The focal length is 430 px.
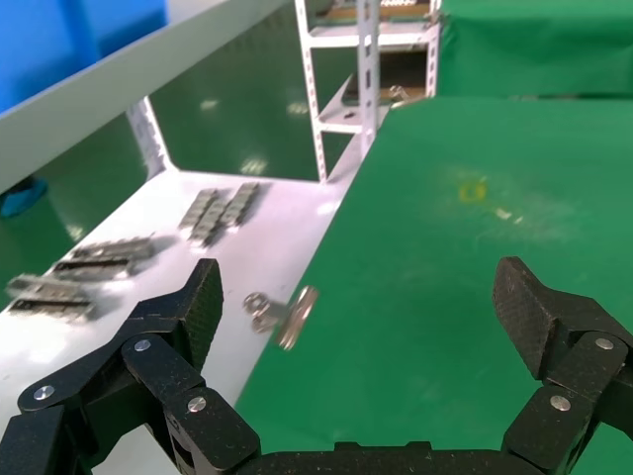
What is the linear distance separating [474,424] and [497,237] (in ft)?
0.74

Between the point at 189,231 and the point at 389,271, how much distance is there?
38.7 centimetres

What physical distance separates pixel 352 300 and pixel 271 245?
0.27m

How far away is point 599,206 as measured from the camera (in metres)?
0.49

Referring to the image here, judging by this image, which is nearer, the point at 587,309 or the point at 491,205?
the point at 587,309

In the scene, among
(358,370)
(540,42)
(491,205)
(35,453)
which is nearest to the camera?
(35,453)

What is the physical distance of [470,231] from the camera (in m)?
0.48

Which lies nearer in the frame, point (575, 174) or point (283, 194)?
point (575, 174)

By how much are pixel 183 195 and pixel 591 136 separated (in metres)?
0.68

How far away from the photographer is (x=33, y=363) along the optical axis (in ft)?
1.80

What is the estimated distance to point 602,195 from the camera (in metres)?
0.51

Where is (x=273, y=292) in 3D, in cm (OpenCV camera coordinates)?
(-5.8, 7.5, 58.9)

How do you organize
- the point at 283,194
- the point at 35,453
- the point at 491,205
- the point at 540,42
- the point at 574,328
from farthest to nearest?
the point at 540,42, the point at 283,194, the point at 491,205, the point at 574,328, the point at 35,453

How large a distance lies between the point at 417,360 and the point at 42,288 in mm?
556

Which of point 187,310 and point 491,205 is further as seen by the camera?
point 491,205

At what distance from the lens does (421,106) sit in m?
0.75

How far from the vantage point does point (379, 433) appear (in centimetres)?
32.0

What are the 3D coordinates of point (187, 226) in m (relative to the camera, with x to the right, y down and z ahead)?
(-0.213, -0.019, 0.718)

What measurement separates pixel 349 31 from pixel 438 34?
398mm

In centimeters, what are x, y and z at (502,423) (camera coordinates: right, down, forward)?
(13.9, 13.9, 31.5)

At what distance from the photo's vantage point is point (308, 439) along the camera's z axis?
32.3 cm

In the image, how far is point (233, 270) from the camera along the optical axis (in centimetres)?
63.4

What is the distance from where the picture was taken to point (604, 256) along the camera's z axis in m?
0.43
